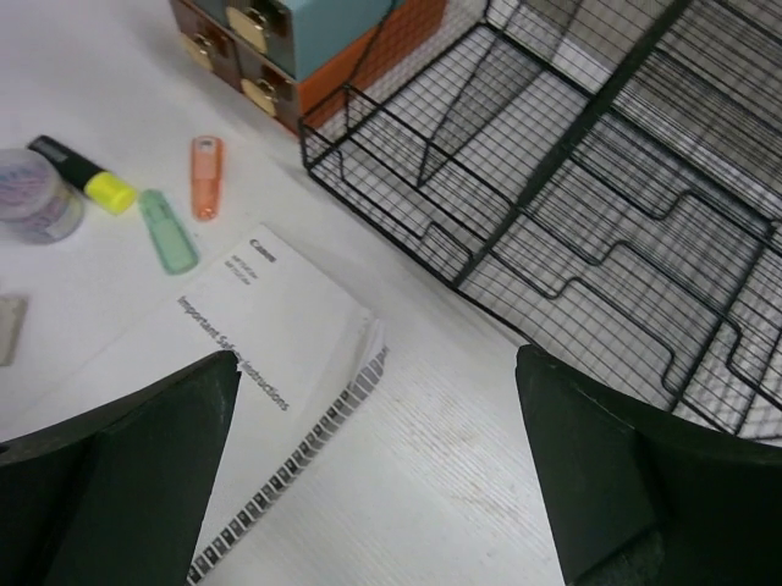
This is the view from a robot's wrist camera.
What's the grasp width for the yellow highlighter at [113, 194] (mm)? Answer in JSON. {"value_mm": 25}
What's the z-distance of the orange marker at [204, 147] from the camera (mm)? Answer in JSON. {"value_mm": 441}
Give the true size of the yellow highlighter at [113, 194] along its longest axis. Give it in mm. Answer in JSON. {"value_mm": 105}
